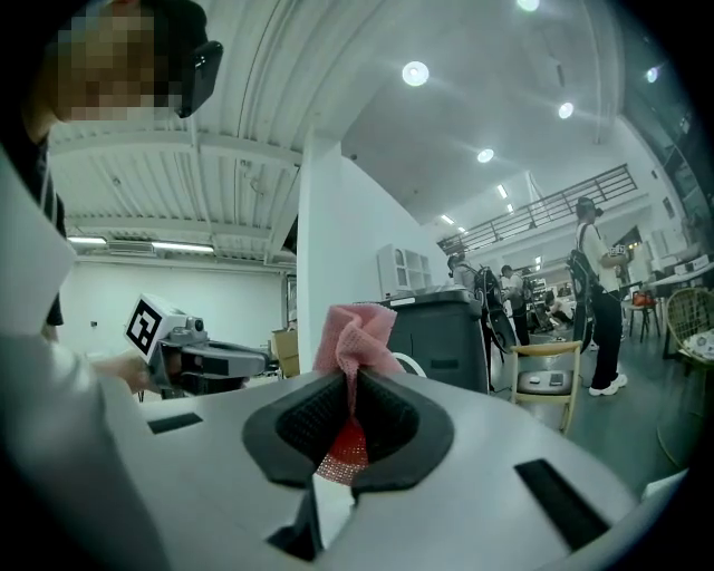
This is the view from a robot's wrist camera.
nearer item, point (335, 312) vs point (393, 253) - Point (335, 312).
point (333, 154) farther than point (341, 395) by - 3.3 feet.
camera-to-point (485, 195) distance - 14.6 feet.
